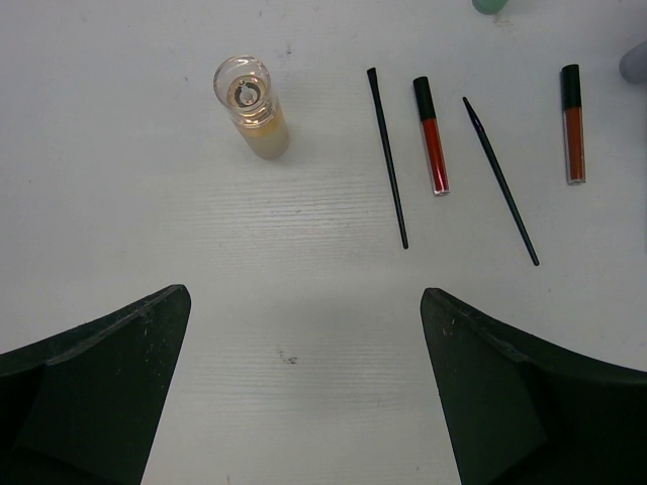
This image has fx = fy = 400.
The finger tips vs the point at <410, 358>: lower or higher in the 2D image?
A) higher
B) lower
A
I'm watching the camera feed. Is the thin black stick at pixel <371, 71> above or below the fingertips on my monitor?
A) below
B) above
B
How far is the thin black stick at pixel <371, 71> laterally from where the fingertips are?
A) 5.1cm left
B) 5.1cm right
B
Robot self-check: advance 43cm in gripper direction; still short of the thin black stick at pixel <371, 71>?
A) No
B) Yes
A
